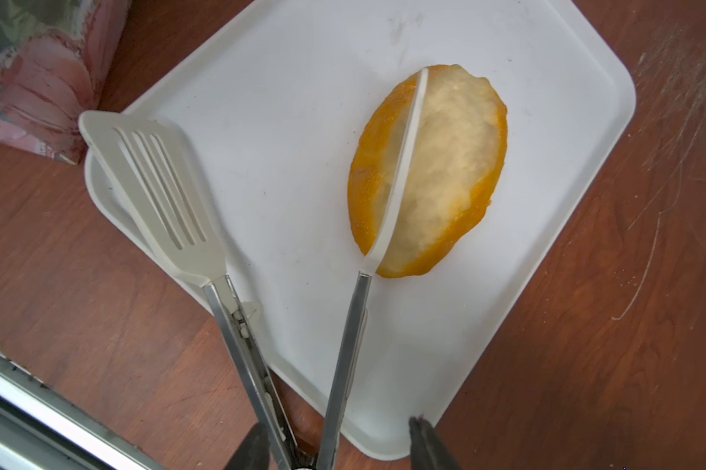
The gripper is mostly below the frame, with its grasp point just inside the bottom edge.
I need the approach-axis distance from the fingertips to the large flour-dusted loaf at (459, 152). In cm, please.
12.8 cm

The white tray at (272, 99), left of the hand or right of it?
left

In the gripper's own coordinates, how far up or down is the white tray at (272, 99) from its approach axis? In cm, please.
up by 8.1 cm

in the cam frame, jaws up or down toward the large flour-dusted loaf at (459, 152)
up

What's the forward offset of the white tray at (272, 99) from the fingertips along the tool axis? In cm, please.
17.7 cm

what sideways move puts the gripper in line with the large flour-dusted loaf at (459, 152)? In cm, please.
right by 6.5 cm

